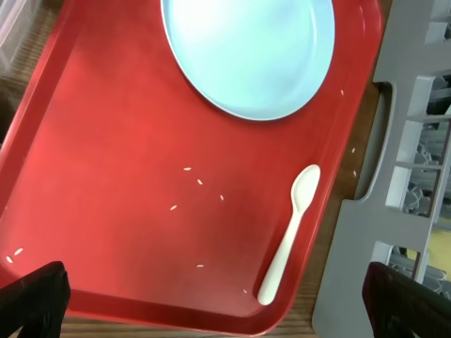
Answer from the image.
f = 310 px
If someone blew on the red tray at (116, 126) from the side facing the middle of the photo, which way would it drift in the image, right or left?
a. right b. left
b. left

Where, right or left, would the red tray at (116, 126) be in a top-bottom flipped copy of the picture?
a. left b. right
a. left

